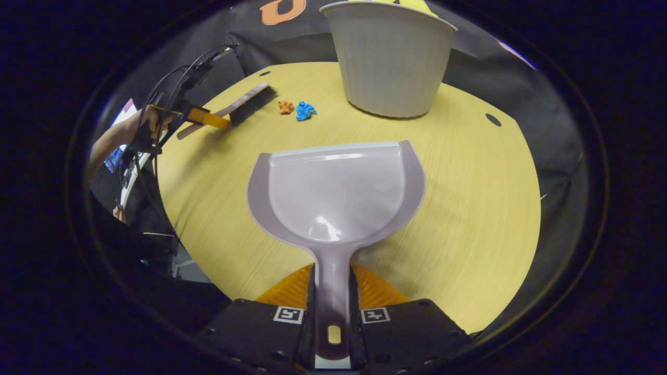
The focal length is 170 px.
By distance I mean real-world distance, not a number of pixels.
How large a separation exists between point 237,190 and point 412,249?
28.7 centimetres

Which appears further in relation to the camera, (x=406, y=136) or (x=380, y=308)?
(x=406, y=136)

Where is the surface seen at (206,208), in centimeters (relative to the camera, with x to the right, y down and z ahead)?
(-24.3, 3.7, 24.6)

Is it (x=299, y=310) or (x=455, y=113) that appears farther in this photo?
(x=455, y=113)

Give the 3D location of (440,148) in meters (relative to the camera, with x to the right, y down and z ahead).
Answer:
(0.186, -0.086, 0.244)

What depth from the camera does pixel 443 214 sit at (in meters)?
0.194

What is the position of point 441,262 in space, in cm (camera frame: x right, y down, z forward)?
(13.6, 10.3, 16.4)

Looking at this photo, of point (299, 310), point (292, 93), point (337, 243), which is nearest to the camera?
point (299, 310)

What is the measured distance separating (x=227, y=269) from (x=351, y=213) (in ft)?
0.697

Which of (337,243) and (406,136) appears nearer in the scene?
(337,243)

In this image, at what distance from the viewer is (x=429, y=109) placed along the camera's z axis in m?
0.293

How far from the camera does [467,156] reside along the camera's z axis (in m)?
0.230

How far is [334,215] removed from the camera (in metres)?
0.187

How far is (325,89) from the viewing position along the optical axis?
36.0 cm

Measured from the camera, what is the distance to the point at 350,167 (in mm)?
208

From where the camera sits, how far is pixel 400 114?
0.274 meters

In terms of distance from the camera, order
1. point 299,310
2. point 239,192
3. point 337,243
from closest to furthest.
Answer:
point 299,310 → point 337,243 → point 239,192

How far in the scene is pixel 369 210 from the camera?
18.3 centimetres

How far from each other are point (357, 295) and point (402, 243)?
11.9 cm

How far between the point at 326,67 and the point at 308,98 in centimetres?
26.4

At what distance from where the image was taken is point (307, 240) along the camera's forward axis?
175 millimetres

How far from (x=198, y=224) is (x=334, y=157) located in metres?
0.285

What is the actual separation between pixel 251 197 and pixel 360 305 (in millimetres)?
170
